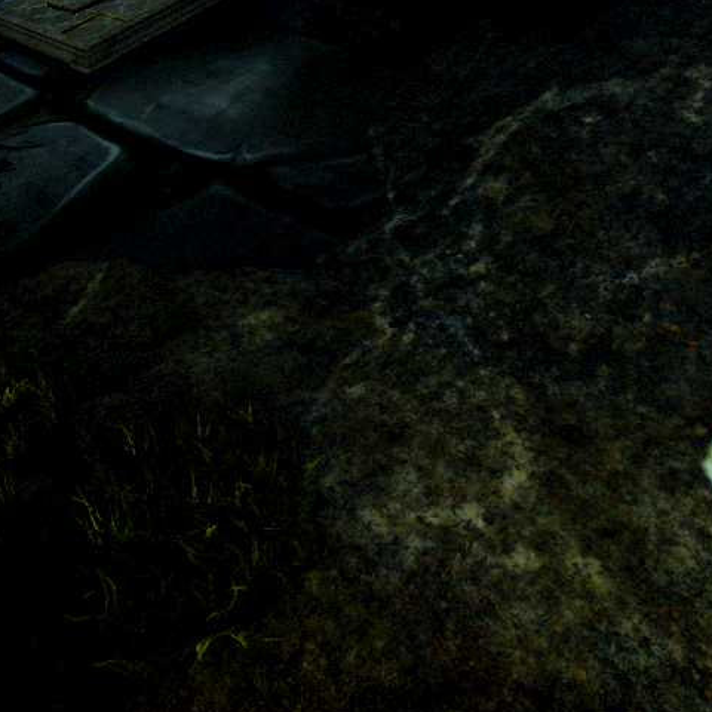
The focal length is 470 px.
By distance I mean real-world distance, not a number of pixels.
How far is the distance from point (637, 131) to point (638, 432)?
2.77m

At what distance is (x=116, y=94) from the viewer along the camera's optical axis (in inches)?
270

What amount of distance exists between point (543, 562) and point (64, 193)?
609 cm

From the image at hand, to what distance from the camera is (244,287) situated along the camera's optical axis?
4318 mm

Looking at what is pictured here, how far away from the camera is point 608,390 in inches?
124

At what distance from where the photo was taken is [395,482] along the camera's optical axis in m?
2.78

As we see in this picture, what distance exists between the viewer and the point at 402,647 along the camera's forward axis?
210 cm

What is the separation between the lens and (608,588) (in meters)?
2.26

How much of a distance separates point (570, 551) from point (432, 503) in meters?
0.74

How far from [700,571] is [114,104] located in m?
7.96

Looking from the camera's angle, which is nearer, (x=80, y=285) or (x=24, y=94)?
(x=80, y=285)

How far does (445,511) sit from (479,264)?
7.17ft

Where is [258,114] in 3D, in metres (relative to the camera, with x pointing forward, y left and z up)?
(6.16, 1.21, 2.94)

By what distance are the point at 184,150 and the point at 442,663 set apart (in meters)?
5.91

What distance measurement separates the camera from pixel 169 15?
768cm

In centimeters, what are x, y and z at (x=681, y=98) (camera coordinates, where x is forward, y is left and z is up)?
(427, -275, 214)

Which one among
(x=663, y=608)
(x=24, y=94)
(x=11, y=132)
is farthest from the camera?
(x=24, y=94)

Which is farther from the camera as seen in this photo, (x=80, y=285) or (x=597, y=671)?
(x=80, y=285)

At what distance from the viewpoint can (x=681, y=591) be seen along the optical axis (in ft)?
7.37

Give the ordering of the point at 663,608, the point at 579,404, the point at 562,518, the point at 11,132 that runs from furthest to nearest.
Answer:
the point at 11,132
the point at 579,404
the point at 562,518
the point at 663,608

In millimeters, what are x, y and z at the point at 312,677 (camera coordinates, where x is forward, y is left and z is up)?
(2020, 198, -1460)

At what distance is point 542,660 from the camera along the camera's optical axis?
6.66 ft
